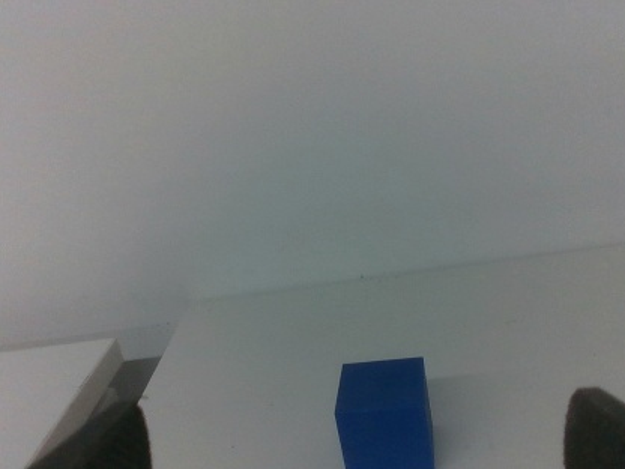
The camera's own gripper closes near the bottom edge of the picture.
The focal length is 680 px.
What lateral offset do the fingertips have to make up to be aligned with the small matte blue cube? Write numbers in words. Right by two centimetres
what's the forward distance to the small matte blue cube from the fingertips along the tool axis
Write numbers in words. Twenty-two centimetres
